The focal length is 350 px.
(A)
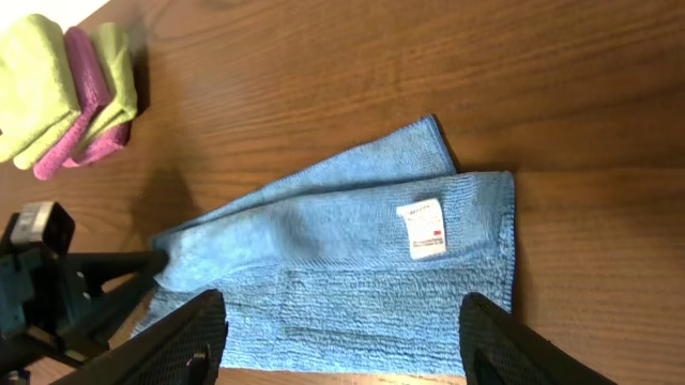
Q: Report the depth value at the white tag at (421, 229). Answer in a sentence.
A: From the viewpoint of this photo, the white tag at (421, 229) is 19.9 cm away.
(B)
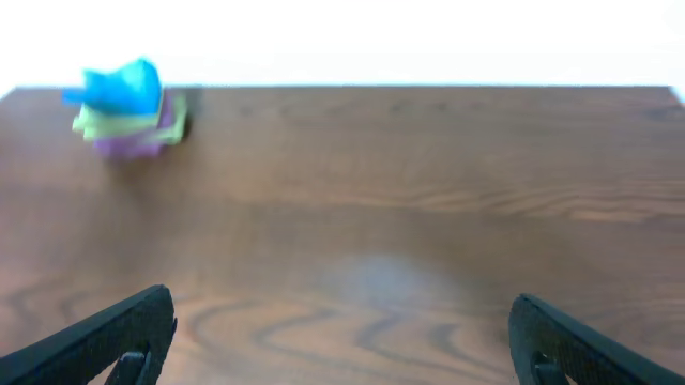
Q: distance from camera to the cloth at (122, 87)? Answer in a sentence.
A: The depth of the cloth at (122, 87) is 65.3 cm.
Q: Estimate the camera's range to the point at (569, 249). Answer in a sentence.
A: From where the picture was taken, the point at (569, 249) is about 49.1 cm away.
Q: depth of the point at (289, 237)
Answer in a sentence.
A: The depth at the point at (289, 237) is 55.1 cm.
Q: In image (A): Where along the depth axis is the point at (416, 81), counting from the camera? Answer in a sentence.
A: The z-distance from the camera to the point at (416, 81) is 22.7 cm.
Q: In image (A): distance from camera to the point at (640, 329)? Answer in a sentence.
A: The point at (640, 329) appears at a camera distance of 15.0 cm.
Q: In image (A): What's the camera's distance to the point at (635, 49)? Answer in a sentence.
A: Measured from the camera, the point at (635, 49) is 16.7 cm away.
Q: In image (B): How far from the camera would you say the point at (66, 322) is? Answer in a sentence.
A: In camera coordinates, the point at (66, 322) has a depth of 49.3 cm.
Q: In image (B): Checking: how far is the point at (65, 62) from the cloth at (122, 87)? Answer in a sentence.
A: From the point at (65, 62) to the cloth at (122, 87) it is 42.6 cm.
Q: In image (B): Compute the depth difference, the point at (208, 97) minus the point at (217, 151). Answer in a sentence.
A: How much farther the point at (208, 97) is than the point at (217, 151) from the camera: 13.1 cm.
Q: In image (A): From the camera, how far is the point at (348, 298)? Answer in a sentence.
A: Judging by eye, the point at (348, 298) is 22.3 cm from the camera.
